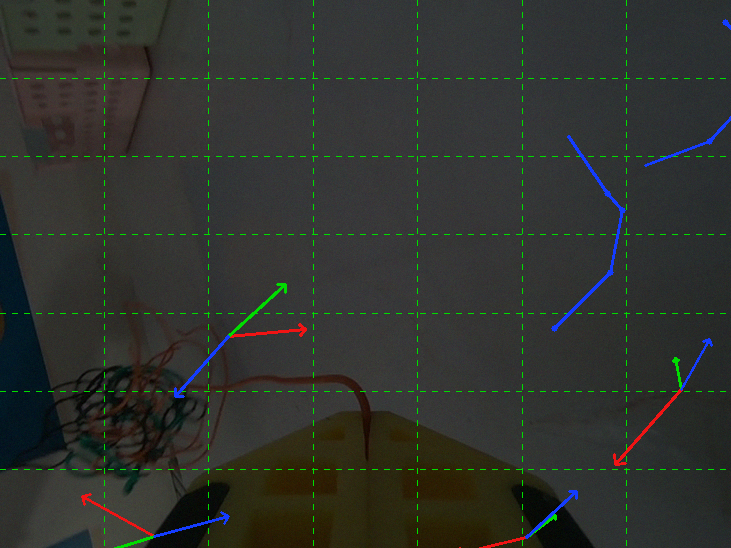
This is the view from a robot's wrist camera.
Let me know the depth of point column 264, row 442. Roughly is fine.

about 28cm

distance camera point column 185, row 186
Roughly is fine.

about 31cm

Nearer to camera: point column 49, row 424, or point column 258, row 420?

point column 258, row 420

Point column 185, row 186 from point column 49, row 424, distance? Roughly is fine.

about 54cm

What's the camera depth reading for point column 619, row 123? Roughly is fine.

about 8cm

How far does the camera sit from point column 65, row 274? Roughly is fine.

about 66cm

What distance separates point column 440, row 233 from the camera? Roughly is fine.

about 12cm

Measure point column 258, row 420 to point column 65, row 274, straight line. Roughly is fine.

about 54cm

